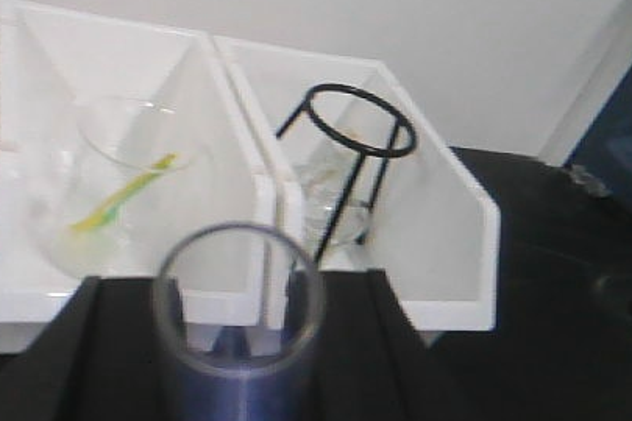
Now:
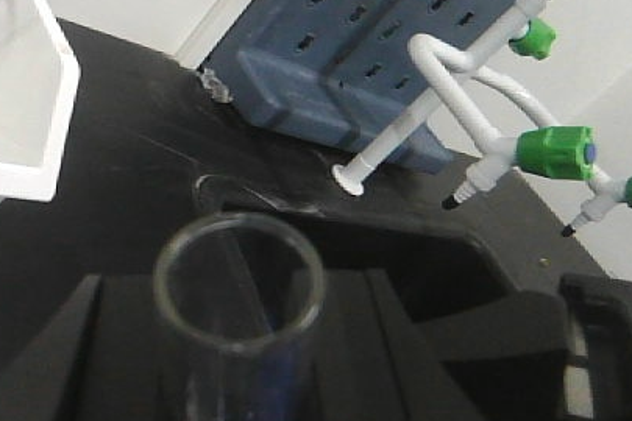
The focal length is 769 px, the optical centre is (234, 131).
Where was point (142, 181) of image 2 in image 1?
[546, 292]
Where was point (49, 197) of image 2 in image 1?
[489, 327]
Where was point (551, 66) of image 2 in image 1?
out of view
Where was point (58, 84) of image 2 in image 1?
[482, 227]
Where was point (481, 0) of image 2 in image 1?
out of view
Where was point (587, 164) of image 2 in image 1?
out of view
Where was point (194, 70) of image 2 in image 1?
[561, 168]
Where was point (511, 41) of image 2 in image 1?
out of view
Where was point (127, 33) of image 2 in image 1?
[490, 143]
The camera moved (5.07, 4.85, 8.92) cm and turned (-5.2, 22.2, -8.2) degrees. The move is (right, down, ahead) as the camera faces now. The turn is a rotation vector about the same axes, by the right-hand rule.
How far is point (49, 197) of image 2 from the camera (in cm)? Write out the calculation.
Same point in image 1: (489, 327)
Lens distortion: small
Without the rotation = (489, 327) rotated by (5.2, -22.2, 8.2) degrees = (158, 258)
Disparity in x = 158 - 49 = 109 px
Pixels from centre = 158 - 234 = -76 px
Depth = (focal length × move right - pixels from centre × move ahead) / disparity = (769 × 5.07 - (-76) × 8.92) / 109 = (3898.83 - (-677.92)) / 109 = 4576.75 / 109 = 42.0 cm
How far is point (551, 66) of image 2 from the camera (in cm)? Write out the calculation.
Same point in image 1: out of view, so can't triangulate
Depth ≈ 120.9 cm
